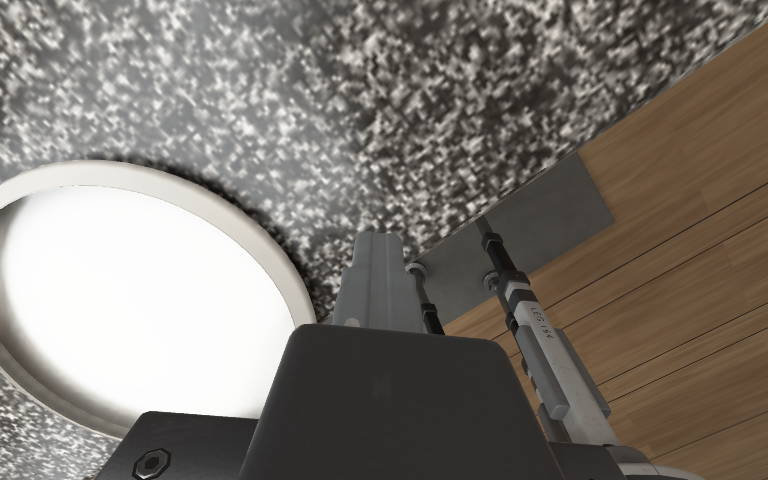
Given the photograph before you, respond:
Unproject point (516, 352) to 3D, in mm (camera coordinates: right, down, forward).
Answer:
(570, 484, 1495)

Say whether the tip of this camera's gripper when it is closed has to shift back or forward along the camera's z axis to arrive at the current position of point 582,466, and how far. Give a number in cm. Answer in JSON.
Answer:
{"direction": "back", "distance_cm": 11.1}

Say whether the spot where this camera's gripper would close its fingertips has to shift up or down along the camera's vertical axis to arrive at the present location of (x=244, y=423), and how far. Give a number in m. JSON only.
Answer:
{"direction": "down", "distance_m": 0.026}

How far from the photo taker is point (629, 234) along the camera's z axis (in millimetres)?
1271

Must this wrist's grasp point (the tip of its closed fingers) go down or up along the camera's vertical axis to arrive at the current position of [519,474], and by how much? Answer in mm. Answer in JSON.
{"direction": "down", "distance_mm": 18}

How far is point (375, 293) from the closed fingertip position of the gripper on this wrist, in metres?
0.05

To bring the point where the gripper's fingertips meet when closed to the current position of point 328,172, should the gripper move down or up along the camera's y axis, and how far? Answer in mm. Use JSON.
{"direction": "up", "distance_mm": 49}

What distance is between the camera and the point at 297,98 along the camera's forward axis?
213 millimetres

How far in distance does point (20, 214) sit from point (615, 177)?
4.657 ft

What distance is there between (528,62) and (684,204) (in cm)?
140.9

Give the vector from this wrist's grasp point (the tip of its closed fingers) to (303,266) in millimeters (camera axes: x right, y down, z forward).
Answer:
(-57, 16, 92)

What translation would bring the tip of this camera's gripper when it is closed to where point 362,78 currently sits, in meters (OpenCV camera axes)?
(-0.010, -0.101, 0.040)

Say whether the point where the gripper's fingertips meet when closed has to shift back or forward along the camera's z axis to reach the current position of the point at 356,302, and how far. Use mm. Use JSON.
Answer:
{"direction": "back", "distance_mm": 59}

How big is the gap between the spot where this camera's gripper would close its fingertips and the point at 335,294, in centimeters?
11.5

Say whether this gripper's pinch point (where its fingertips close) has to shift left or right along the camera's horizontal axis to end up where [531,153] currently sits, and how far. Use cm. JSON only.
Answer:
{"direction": "right", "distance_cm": 9.9}

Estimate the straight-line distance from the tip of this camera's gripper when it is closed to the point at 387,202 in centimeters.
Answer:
7.8

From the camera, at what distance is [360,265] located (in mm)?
132

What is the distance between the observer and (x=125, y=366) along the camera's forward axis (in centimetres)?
29.7

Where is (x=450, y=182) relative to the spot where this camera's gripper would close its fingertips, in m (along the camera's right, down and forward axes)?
(0.048, -0.043, 0.066)

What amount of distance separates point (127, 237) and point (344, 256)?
15.5 centimetres
